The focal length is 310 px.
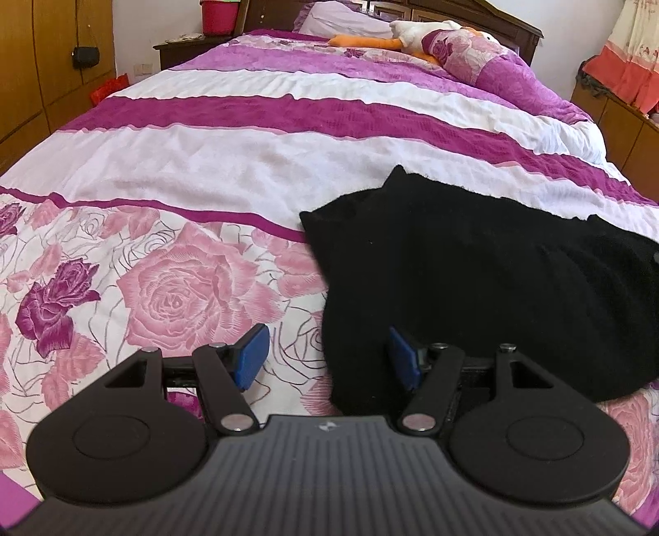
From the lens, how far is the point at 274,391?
0.161 meters

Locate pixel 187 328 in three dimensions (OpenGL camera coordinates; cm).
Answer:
(-9.1, -4.5, -18.0)

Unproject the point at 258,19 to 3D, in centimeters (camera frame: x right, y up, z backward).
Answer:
(-41.5, 140.6, -137.1)

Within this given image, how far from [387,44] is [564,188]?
1.162 meters

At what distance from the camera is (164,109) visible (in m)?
0.475

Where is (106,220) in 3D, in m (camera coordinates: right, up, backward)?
(-0.215, 0.037, -0.240)

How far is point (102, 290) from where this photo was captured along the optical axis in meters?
0.185

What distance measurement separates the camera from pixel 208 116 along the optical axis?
0.440 metres

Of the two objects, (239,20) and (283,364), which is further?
(239,20)

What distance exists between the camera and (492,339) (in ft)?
0.564

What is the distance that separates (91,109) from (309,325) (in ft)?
2.431

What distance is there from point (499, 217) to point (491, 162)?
0.174 meters

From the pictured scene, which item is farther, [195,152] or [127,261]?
[195,152]

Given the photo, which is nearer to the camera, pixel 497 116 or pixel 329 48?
pixel 497 116

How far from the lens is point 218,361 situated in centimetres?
8.8

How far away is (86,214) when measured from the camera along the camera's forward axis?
9.57 inches

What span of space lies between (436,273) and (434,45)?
1.167m

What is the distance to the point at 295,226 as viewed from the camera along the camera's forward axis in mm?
267

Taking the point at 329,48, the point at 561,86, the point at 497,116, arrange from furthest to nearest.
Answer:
1. the point at 561,86
2. the point at 329,48
3. the point at 497,116

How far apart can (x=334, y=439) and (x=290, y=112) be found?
494mm

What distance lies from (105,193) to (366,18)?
1.694 m

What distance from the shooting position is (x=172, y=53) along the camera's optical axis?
1.324 meters

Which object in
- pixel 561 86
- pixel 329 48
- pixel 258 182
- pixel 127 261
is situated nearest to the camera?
pixel 127 261
